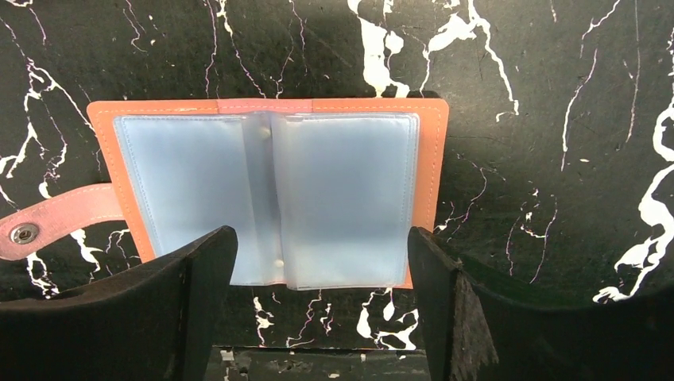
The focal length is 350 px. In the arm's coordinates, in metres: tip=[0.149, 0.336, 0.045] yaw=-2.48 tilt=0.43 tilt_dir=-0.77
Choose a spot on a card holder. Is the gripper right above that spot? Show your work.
Card holder: pixel (298, 178)
Spot straight below the gripper: (323, 211)
Offset right in the image: about -0.011 m
Offset up in the image: about 0.018 m
Image right, in the arm's axes = (cos(yaw), sin(yaw)) = (cos(-2.48), sin(-2.48)) = (-0.789, -0.614)
Image up, in the arm's axes = (-sin(yaw), cos(yaw)) = (0.614, -0.789)
Move = offset right * image right + offset up * image up = -0.011 * (-0.789, -0.614) + 0.018 * (0.614, -0.789) = (0.020, -0.007) m
Target = tip + move = (0.149, 0.336) + (0.020, -0.007) = (0.169, 0.329) m
Length of the move = sqrt(0.020^2 + (-0.007)^2) = 0.021 m
Lined up (within 0.02 m)? 0.021 >= 0.02, so no
